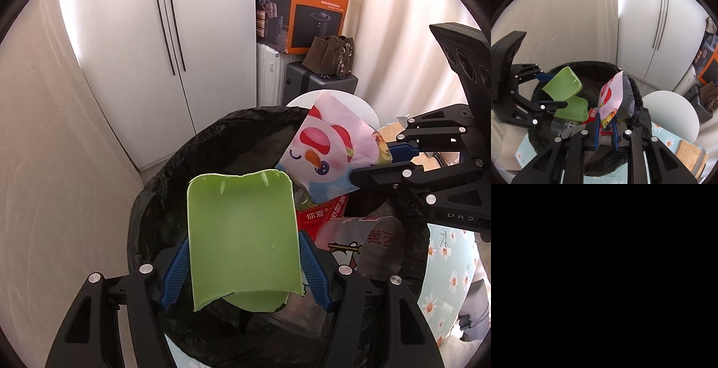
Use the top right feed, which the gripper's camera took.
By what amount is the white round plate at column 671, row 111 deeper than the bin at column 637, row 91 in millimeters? Something like 138 mm.
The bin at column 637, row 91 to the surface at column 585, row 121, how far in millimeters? Best guess: 138 mm.
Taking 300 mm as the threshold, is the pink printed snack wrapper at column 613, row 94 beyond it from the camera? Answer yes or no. no
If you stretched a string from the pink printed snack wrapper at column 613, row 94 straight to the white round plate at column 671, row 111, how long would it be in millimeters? Close to 337 mm.
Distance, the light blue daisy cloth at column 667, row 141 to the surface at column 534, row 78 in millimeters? Roughly 457 mm in a straight line.
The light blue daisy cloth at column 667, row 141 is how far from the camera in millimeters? The camera is 235 mm from the light blue daisy cloth at column 667, row 141.
